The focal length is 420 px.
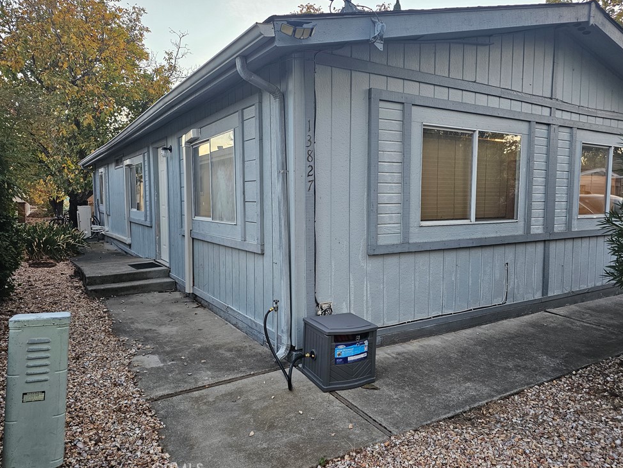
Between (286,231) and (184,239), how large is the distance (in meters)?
3.06

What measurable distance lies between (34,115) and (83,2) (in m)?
6.57

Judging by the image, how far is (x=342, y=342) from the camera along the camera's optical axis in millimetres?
3107

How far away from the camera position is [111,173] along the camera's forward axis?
1173 centimetres

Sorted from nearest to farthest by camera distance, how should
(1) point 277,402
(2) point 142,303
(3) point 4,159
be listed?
(1) point 277,402
(3) point 4,159
(2) point 142,303

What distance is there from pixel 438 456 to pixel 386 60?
322 centimetres

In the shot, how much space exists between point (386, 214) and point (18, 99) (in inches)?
337

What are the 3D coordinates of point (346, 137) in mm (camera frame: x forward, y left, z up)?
(3702, -310, 853)

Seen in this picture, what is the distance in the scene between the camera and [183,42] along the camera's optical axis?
19005mm

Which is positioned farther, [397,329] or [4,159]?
[4,159]

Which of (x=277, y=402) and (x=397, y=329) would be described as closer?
(x=277, y=402)

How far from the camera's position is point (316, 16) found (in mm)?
3007

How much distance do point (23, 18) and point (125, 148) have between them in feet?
22.4

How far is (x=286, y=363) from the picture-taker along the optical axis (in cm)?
357

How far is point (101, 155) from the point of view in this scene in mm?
10988

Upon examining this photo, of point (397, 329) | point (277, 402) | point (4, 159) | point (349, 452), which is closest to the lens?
point (349, 452)

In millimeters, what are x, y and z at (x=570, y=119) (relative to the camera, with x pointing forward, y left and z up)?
(5360, -3347, 1485)

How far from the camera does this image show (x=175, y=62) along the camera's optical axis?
62.4ft

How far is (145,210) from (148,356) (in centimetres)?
503

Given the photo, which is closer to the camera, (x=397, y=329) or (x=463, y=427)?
(x=463, y=427)

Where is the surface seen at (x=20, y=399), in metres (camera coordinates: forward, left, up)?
(2.12, 1.46, -0.83)

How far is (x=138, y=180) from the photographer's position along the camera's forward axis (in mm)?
8756

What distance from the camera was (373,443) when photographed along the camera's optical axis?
7.99ft
